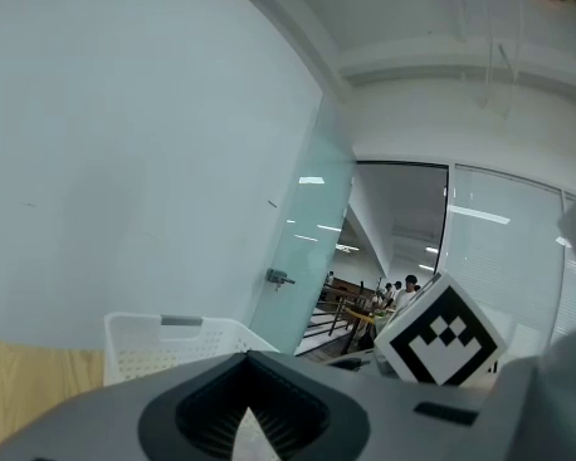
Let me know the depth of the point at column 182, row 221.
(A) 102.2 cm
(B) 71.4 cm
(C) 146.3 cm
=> B
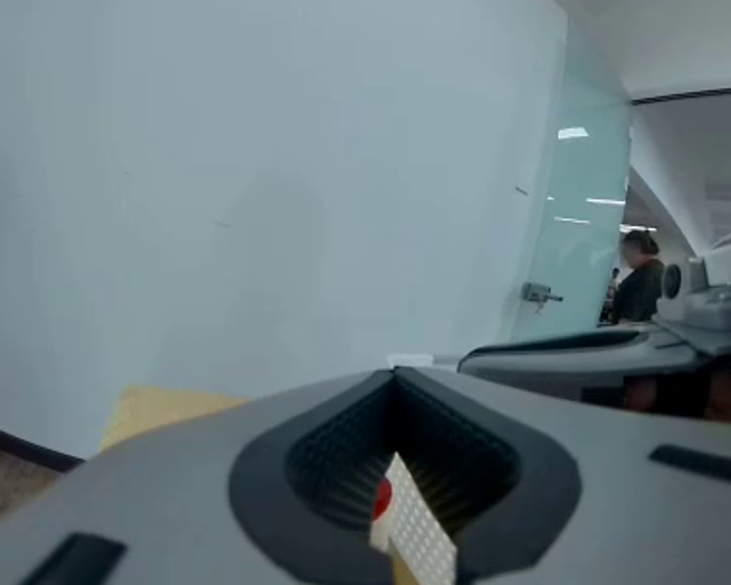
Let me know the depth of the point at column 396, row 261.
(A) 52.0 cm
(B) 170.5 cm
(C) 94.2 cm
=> C
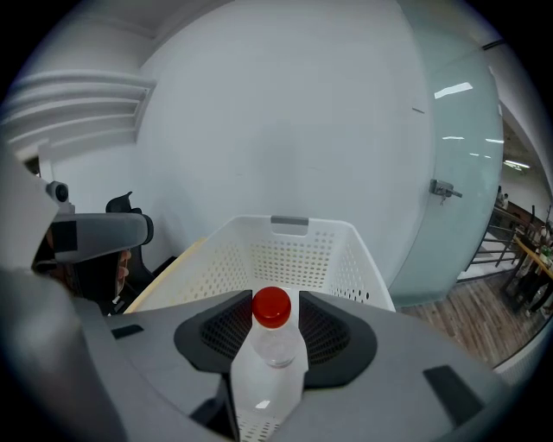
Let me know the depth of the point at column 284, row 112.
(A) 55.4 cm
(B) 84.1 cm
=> A
